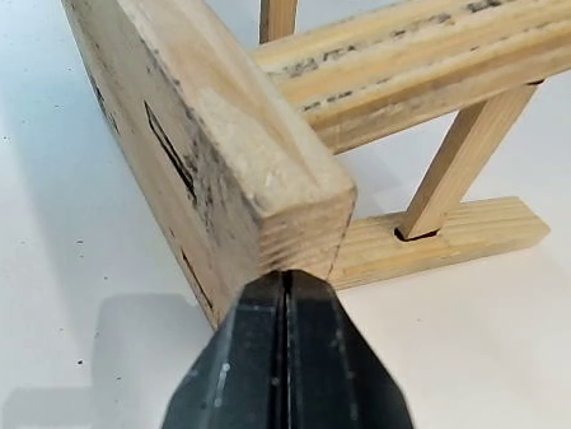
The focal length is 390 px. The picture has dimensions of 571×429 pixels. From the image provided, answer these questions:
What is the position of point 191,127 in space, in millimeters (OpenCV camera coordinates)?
(-23, -21, 98)

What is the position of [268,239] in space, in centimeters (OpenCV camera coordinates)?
(-0.4, 0.6, 8.4)

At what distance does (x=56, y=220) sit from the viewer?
223 millimetres

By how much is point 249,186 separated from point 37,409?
0.155 metres

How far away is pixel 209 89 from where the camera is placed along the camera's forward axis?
0.323 ft

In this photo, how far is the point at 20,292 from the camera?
0.193 metres

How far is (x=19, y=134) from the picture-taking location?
26.0 centimetres

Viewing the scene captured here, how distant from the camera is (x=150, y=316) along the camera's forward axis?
19.6 cm

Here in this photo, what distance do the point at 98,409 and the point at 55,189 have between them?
0.440 feet

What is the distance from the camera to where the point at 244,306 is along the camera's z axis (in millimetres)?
78

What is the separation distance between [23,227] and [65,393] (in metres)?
0.098

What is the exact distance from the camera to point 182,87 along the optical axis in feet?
0.325

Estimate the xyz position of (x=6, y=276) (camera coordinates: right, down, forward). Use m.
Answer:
(-0.140, 0.032, 0.197)

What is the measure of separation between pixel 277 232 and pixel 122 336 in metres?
0.142

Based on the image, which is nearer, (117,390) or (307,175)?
(307,175)

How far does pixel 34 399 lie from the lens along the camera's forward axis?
164 mm

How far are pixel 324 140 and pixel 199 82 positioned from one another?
0.035 metres

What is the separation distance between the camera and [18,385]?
166mm

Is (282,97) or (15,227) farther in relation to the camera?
(15,227)

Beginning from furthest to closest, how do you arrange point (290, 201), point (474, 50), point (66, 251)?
point (66, 251)
point (474, 50)
point (290, 201)

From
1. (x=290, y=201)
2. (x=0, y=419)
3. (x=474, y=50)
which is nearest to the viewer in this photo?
(x=290, y=201)

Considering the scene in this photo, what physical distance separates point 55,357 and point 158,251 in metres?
0.072

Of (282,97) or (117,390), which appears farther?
(117,390)
